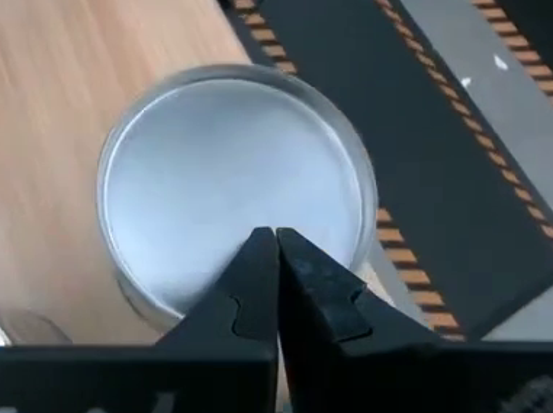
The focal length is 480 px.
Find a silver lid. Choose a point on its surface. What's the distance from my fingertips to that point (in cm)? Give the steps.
Where the fingertips would meet: at (280, 246), depth ≈ 10.9 cm
Silver lid: at (234, 155), depth ≈ 11.9 cm
Ahead = object depth - fingertip depth = 11.9 - 10.9 = 1.0 cm
Right of the fingertips ≈ -1.1 cm
Down from the fingertips ≈ -2.1 cm
Total distance = sqrt(ahead^2 + right^2 + down^2) = sqrt(1.0^2 + (-1.1)^2 + (-2.1)^2) = 2.6 cm
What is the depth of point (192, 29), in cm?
24.2
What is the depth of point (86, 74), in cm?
22.3
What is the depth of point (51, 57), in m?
0.223
